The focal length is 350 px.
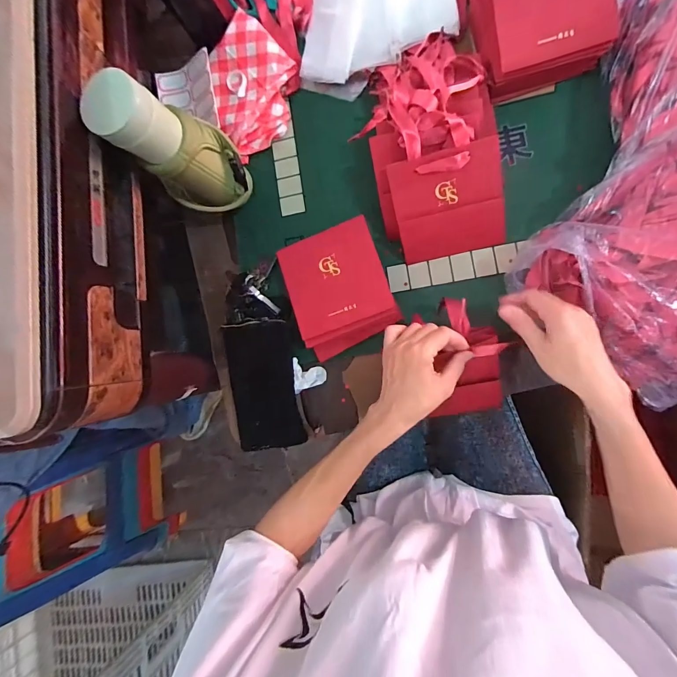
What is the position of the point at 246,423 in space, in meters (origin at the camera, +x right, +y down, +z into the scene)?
(-0.136, 0.127, 0.552)

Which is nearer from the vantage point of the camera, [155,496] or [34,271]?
[34,271]

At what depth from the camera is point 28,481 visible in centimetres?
66.7

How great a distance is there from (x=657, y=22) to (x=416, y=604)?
2.124 feet

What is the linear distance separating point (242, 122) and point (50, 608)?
61.05 inches

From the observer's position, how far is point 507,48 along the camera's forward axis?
405 mm

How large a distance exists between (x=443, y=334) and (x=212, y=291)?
1.258 feet

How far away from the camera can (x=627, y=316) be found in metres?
0.344

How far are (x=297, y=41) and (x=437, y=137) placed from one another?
0.981 feet

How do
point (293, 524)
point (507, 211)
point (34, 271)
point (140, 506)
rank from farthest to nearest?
1. point (140, 506)
2. point (507, 211)
3. point (293, 524)
4. point (34, 271)

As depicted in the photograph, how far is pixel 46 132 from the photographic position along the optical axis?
1.144 feet

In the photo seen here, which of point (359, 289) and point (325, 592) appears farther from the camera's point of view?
point (359, 289)

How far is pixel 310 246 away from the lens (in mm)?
503

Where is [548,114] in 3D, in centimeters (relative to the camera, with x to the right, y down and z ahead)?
(30.2, -32.0, 46.2)

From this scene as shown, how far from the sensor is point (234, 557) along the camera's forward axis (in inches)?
14.89

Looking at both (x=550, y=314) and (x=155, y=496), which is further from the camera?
(x=155, y=496)

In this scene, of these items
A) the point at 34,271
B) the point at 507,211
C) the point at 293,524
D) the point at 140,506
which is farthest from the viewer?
the point at 140,506

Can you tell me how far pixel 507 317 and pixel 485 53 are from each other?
36.2 centimetres

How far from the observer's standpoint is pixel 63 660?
122.1cm

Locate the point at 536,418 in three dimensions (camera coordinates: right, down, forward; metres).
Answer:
(0.358, 0.142, 0.606)

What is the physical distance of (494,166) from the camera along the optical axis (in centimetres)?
41.4

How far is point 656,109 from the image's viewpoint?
34.5 centimetres

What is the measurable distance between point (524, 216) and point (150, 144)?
477 mm
